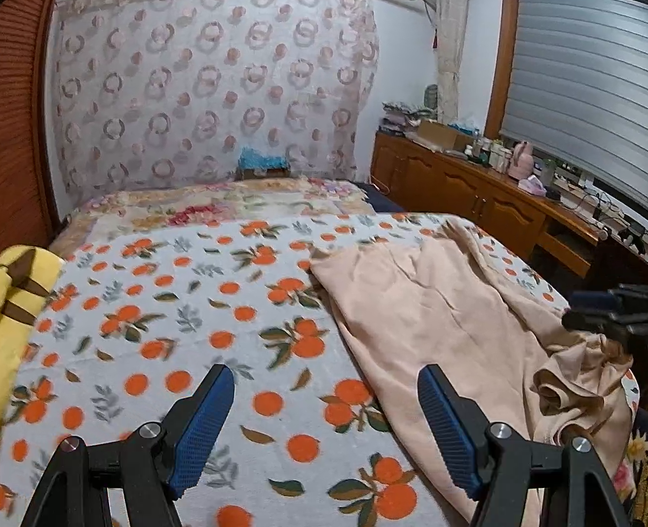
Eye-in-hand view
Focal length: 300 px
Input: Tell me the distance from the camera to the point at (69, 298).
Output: ~23.7 cm.
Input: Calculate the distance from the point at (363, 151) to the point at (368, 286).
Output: ~212.7 cm.
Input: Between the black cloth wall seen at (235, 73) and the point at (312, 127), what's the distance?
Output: Not visible.
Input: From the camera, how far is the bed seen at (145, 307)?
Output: ~24.7 cm.
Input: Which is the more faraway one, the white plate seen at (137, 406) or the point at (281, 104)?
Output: No white plate in this image.
